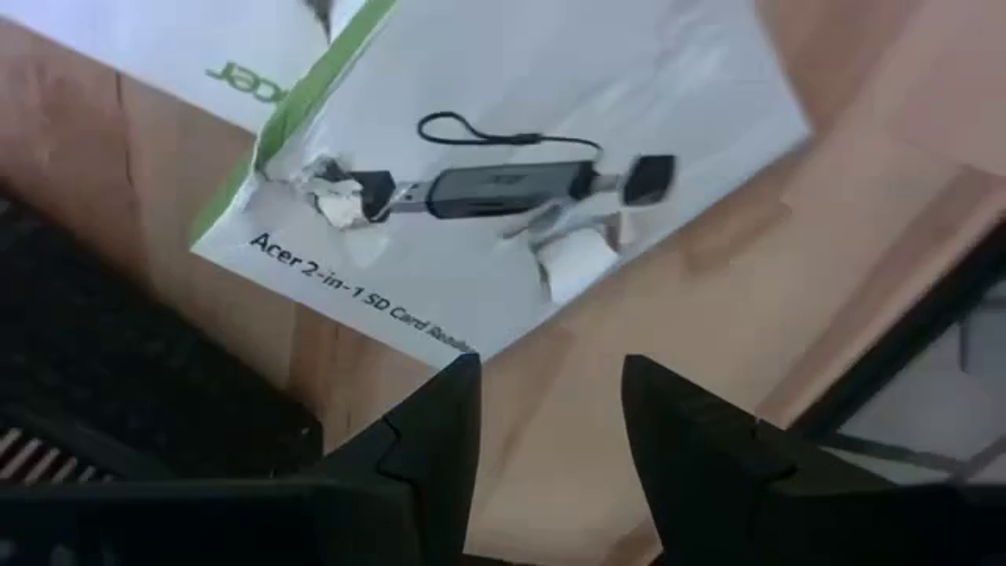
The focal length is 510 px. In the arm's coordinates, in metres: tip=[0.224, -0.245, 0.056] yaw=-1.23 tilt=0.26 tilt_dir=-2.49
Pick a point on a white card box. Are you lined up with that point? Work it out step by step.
White card box: pixel (519, 175)
Where the gripper would land: (527, 252)
Offset right in the image ≈ -0.003 m
Offset up in the image ≈ 0.027 m
Image right, in the arm's axes = (cos(yaw), sin(yaw)) = (cos(-1.23), sin(-1.23)) = (0.334, -0.942)
Image up, in the arm's axes = (-sin(yaw), cos(yaw)) = (0.942, 0.334)
Move = offset right × image right + offset up × image up = -0.003 × (0.334, -0.942) + 0.027 × (0.942, 0.334) = (0.024, 0.012) m
Target = tip + move = (0.224, -0.245) + (0.024, 0.012) = (0.248, -0.233) m
Distance to move = √(0.024² + 0.012²) = 0.027 m
Lined up (within 0.02 m)? 0.027 ≥ 0.02, so no
